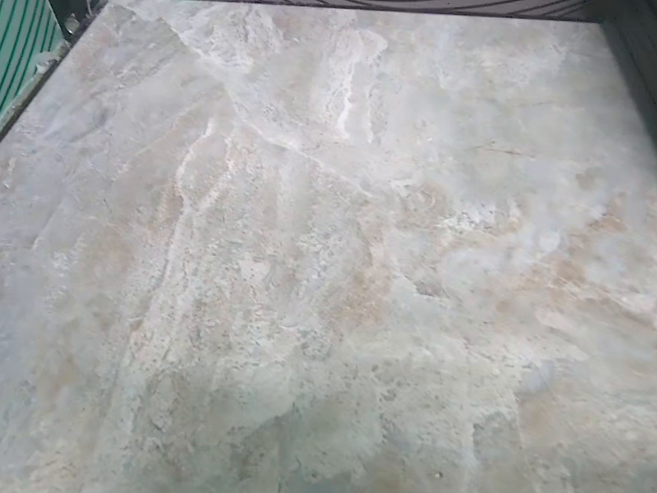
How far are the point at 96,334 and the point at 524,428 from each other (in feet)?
0.596

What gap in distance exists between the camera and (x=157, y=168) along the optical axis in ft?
0.894

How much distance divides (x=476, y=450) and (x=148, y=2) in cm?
39.2

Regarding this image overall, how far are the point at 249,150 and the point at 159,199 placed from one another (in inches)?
2.30

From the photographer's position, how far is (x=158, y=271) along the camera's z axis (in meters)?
0.229

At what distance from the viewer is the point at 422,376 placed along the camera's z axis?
0.198 m

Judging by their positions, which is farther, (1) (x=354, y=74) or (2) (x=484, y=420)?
(1) (x=354, y=74)

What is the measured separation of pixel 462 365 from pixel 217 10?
1.049ft

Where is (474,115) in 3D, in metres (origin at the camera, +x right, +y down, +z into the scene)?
(0.089, -0.075, 0.295)

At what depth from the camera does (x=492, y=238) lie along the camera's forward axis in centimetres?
24.0

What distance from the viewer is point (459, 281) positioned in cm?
22.5

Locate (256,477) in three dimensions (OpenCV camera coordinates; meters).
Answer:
(-0.027, 0.079, 0.173)

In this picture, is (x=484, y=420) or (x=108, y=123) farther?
(x=108, y=123)

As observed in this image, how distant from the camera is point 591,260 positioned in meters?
0.231

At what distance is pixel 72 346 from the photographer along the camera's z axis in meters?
0.205

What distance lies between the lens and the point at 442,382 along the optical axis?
0.643ft

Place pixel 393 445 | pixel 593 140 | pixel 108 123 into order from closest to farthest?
pixel 393 445, pixel 593 140, pixel 108 123

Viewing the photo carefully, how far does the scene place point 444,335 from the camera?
0.208 meters

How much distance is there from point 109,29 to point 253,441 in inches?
12.79

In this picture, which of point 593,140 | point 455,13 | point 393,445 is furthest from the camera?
point 455,13

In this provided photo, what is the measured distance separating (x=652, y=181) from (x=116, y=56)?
1.150 feet

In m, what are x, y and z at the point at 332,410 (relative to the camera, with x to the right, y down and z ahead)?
(0.001, 0.061, 0.189)

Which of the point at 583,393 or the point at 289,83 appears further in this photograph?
the point at 289,83
